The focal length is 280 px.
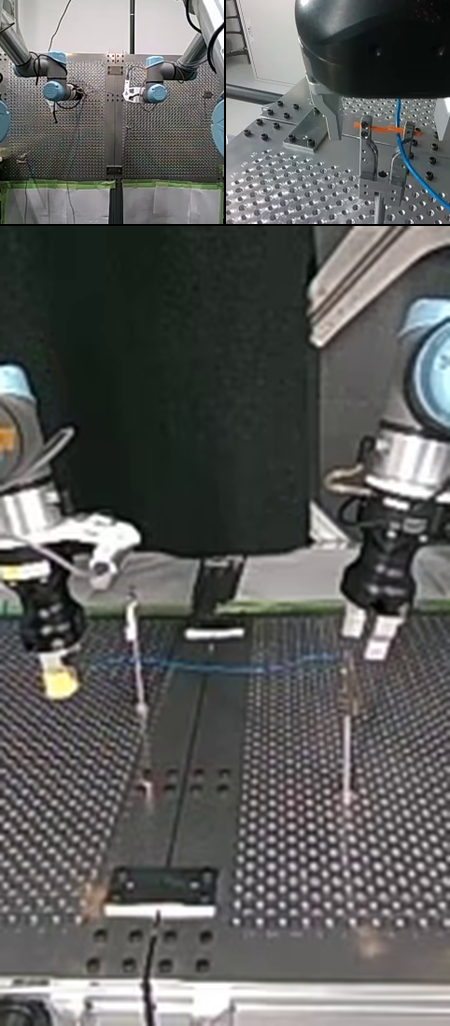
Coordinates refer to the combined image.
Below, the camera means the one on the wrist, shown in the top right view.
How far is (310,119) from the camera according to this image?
0.463 m

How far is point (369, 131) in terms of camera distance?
0.172 metres

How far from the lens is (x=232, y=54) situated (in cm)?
233.7

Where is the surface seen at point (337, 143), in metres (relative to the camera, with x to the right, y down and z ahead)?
(-0.001, 0.046, 0.416)

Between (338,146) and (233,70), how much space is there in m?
2.059

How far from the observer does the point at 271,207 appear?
327 mm

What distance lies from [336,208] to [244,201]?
0.107 metres

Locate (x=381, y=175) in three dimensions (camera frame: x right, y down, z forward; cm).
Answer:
(3.0, 4.3, 19.1)

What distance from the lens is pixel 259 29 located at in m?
1.864

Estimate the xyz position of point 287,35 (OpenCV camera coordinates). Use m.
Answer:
(-0.308, -0.471, 1.805)

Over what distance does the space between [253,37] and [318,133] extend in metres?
1.651

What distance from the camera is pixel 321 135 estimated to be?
1.397 feet

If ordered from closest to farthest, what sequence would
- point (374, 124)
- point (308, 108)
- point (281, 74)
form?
point (374, 124)
point (308, 108)
point (281, 74)

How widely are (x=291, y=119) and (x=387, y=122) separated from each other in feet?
0.509

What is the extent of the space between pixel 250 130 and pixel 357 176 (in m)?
0.191

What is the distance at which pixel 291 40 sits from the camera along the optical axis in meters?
1.814

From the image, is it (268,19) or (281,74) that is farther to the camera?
(281,74)

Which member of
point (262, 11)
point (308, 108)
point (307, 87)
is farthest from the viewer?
point (262, 11)

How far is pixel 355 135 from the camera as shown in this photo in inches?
16.91

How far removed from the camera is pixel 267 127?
0.456 m

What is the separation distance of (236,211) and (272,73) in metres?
1.771

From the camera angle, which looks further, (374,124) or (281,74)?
(281,74)

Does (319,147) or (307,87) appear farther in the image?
(307,87)
